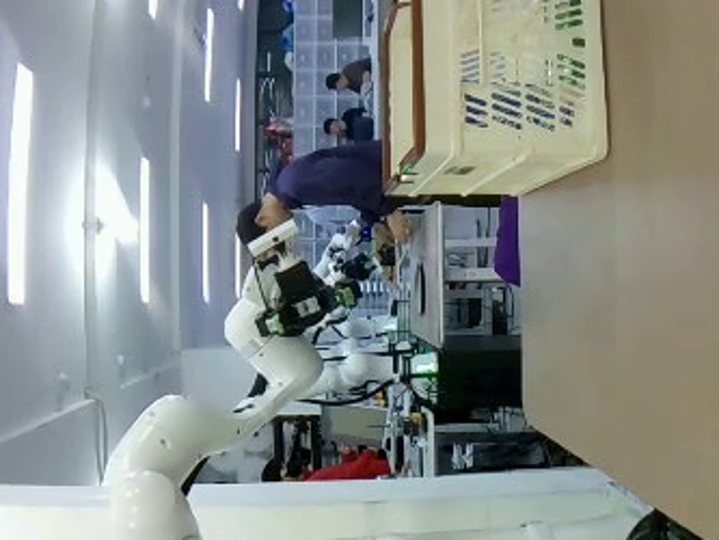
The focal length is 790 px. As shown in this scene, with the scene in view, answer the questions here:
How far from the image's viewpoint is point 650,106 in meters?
0.779

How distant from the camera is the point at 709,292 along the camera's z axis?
66.0 cm

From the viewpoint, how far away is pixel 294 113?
5817 mm

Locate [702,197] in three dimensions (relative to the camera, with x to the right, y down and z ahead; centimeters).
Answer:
(31.0, -7.2, 67.0)

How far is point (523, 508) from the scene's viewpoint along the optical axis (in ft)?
4.738

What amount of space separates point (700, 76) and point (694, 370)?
0.276 meters

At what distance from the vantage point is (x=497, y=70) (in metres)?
0.809

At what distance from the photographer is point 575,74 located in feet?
2.705

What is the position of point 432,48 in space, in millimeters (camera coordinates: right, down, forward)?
(74, -235, 808)

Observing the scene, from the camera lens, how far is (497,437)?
2.876 meters

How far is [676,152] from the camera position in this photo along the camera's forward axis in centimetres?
72.4

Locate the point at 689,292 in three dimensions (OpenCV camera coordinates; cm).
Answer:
(31.5, 1.6, 70.8)

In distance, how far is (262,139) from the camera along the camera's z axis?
19.081 feet
